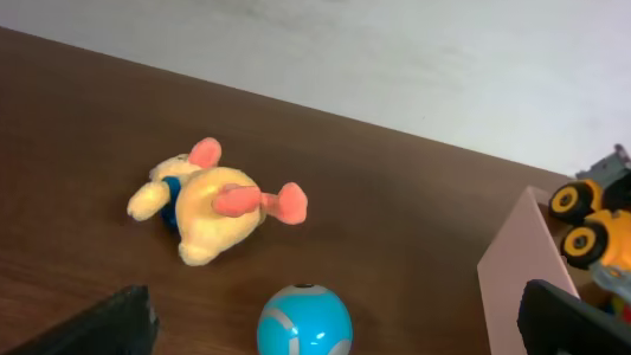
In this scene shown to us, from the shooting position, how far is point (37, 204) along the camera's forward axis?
326 mm

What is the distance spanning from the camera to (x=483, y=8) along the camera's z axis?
51.0cm

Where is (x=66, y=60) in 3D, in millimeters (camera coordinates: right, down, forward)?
(-347, -164, 554)

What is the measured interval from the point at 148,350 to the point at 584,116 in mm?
680

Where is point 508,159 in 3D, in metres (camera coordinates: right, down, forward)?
(0.325, -0.031, 0.624)

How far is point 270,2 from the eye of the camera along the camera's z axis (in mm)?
537

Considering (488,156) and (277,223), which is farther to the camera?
(488,156)

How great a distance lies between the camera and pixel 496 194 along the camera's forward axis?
0.51 meters

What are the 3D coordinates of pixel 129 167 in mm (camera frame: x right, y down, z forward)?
(-182, -10, 391)

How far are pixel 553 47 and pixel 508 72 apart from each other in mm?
68

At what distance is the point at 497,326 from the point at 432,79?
383 millimetres

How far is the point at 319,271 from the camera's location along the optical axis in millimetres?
330

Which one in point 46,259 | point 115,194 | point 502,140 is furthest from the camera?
point 502,140

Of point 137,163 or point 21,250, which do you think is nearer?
point 21,250

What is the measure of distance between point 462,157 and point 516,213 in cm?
27.0

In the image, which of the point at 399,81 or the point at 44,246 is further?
the point at 399,81

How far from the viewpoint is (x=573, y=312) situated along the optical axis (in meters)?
0.07

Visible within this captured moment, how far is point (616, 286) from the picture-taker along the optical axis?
0.763ft

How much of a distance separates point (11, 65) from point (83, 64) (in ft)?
0.26

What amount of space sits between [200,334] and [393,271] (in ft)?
0.56

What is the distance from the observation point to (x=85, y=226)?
0.32 metres

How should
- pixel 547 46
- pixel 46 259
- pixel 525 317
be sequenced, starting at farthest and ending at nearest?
pixel 547 46
pixel 46 259
pixel 525 317

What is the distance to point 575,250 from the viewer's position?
0.815ft
